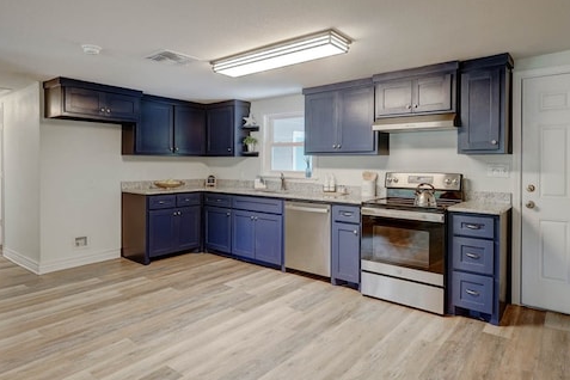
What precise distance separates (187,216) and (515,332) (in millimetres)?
3855

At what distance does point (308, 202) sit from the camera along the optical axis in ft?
13.7

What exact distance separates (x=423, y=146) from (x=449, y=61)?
94cm

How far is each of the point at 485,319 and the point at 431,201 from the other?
1061 millimetres

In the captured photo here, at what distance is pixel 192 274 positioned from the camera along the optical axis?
171 inches

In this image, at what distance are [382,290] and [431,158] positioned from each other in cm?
146

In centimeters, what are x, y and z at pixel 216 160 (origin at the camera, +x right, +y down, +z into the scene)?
(-113, -49, 612)

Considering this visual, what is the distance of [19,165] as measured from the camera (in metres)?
4.68

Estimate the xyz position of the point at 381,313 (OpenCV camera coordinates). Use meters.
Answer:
(0.84, 1.06, 3.34)

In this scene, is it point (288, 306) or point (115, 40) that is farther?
point (288, 306)

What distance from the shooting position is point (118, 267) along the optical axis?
182 inches

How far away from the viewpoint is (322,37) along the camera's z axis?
259 centimetres

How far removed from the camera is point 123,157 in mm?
5088

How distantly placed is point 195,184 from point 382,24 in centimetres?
425

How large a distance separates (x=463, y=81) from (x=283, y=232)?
8.02 feet

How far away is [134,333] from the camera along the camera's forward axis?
2875 millimetres

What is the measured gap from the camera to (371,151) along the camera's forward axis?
160 inches

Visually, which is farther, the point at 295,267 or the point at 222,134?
the point at 222,134

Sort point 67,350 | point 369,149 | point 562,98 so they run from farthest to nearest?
point 369,149 → point 562,98 → point 67,350

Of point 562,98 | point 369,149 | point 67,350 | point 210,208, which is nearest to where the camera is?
point 67,350

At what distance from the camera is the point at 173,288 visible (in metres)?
3.86

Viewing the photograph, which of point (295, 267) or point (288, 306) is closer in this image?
point (288, 306)

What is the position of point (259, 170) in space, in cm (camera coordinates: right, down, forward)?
(-38, -30, 554)
